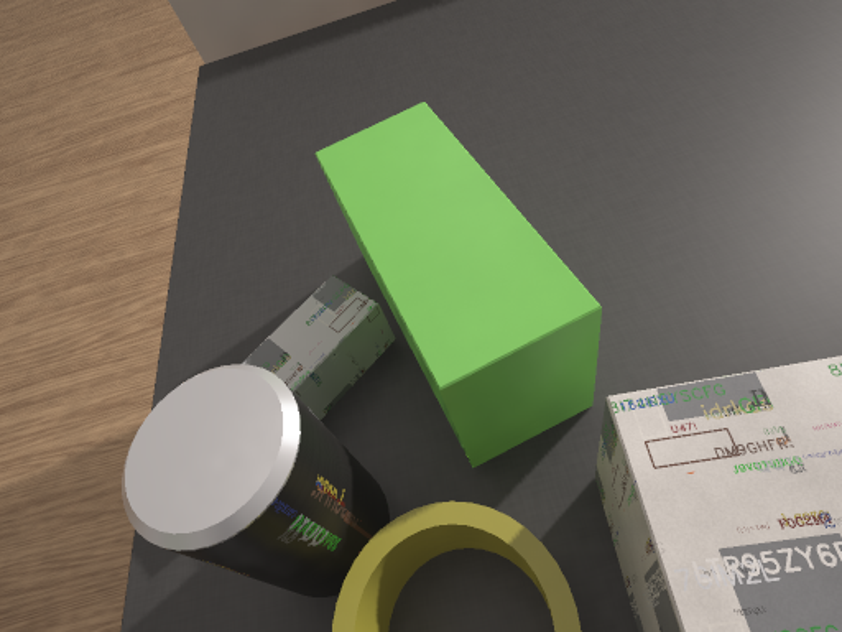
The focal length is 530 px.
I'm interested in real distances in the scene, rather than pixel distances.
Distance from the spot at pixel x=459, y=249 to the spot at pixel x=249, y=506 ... 0.138 metres
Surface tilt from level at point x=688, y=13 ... 0 deg
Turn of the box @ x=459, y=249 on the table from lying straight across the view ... 66 deg
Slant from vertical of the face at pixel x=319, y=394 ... 0 deg
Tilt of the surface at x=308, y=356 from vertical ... 90 deg
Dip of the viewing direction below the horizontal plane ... 53 deg
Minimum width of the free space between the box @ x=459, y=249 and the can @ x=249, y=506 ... 0.047 metres
